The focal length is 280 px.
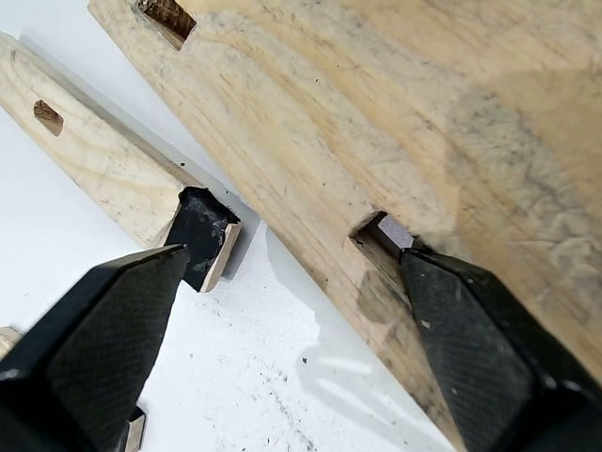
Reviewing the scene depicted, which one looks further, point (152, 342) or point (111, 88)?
point (111, 88)

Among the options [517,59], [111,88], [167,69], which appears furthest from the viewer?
[111,88]

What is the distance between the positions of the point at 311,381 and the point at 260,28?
0.143m

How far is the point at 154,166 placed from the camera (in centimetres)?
13.2

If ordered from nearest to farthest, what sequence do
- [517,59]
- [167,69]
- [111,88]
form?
[517,59], [167,69], [111,88]

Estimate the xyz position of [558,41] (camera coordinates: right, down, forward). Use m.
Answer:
(0.069, -0.053, 0.074)

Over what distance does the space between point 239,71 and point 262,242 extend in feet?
0.230

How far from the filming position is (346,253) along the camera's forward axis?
0.102 m

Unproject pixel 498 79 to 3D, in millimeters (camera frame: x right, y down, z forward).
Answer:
(55, -45, 79)

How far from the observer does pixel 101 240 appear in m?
0.159

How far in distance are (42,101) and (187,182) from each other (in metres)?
0.105

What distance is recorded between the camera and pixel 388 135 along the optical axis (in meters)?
0.090

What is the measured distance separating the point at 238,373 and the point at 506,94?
149mm

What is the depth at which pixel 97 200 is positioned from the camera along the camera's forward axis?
145 millimetres

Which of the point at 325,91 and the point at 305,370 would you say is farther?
the point at 305,370

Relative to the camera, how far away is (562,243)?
0.250 ft

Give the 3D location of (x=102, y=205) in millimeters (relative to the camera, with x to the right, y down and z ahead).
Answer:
(-100, -18, 144)

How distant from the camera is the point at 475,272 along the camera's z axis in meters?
0.067

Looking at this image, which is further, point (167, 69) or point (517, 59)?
point (167, 69)

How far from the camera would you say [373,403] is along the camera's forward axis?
0.389ft

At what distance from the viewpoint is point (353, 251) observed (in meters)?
0.101

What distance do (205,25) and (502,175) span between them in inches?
4.72

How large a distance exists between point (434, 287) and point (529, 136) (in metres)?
0.050
